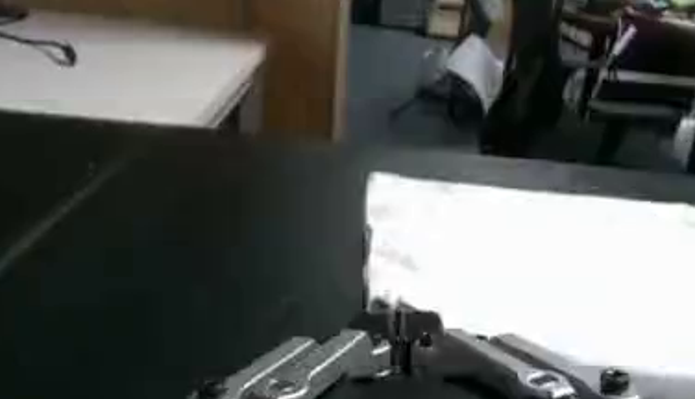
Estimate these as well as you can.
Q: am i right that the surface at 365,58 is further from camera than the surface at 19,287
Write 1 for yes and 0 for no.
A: 1
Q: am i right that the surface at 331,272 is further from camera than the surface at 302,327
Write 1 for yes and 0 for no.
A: 1
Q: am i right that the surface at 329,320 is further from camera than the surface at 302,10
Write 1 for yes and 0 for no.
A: 0
